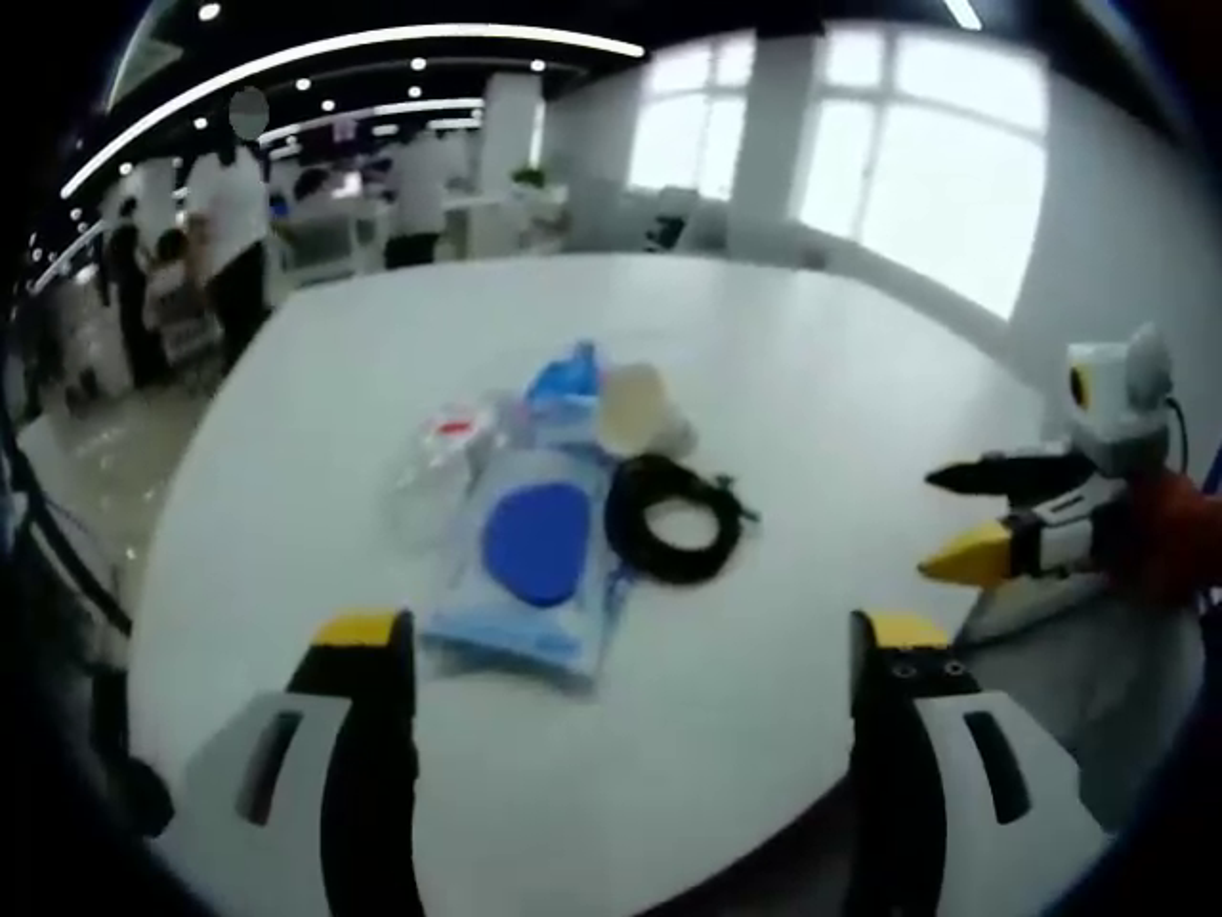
Would the blue pack need a longer hook than the blue disc to pull it in to the camera? Yes
If a point cloud filter discards everything nearer than a cutoff distance, which of the blue pack or the blue disc could survive while the other is cut? The blue pack
